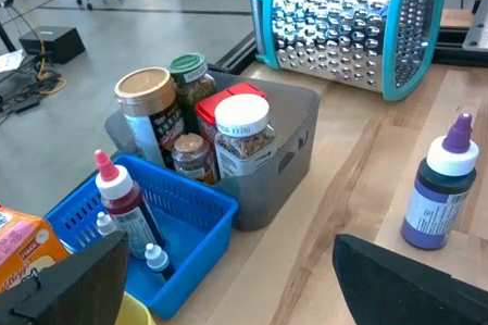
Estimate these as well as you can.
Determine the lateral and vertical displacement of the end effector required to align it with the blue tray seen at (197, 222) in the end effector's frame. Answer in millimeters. To center the blue tray seen at (197, 222) on the tool axis, the gripper moves 14 mm left and 97 mm down.
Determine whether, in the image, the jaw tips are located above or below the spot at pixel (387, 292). The jaw tips appear above the spot at pixel (387, 292) in the image.
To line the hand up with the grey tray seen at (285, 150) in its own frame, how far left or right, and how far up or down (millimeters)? The alignment correction needed for the grey tray seen at (285, 150) in the gripper frame is 65 mm right and 22 mm down.
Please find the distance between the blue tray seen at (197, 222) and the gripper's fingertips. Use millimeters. The blue tray seen at (197, 222) sits 240 mm from the gripper's fingertips.
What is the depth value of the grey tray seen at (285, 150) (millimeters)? The grey tray seen at (285, 150) is at a depth of 313 mm.
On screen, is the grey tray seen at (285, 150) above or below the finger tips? The grey tray seen at (285, 150) appears above the finger tips in the photo.
